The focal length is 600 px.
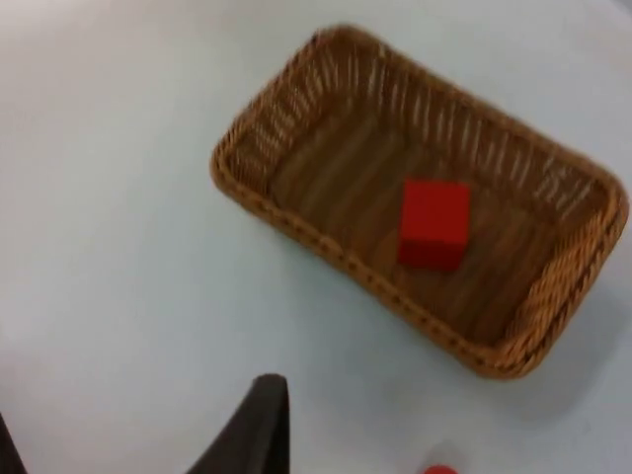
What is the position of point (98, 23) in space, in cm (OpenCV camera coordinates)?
(-22.7, -24.2, 63.6)

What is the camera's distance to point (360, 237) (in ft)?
1.688

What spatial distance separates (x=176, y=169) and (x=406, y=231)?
0.752ft

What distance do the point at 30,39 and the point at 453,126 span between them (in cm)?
44.0

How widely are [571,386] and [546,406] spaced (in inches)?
1.02

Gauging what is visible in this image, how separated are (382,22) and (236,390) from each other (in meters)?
0.411

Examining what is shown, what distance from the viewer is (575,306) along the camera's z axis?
429 mm

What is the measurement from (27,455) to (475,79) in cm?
51.5

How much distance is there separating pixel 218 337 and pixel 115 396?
0.089 meters

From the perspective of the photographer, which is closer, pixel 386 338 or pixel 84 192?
pixel 386 338

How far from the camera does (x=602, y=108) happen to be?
585mm

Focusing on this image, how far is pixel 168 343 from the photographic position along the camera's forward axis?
48.1 cm

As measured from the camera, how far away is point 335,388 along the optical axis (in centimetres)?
46.4

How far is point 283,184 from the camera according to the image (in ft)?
1.769

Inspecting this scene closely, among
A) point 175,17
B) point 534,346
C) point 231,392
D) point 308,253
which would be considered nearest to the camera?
point 534,346

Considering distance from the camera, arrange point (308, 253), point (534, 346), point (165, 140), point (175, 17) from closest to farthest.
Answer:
1. point (534, 346)
2. point (308, 253)
3. point (165, 140)
4. point (175, 17)

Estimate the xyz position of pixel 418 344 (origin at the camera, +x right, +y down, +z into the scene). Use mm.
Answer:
(82, 72, 480)

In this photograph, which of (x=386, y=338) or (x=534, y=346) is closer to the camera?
(x=534, y=346)

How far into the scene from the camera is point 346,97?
574 millimetres

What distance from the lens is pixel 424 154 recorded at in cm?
55.2

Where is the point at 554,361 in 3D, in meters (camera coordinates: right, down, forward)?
(0.187, 0.084, 0.473)

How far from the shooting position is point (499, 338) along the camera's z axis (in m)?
0.473

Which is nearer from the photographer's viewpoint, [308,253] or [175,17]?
[308,253]
